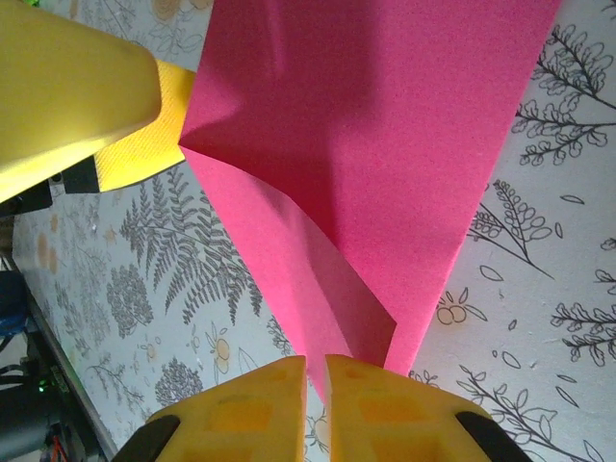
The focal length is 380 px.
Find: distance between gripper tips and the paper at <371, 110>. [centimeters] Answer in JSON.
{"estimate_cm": 7.6}
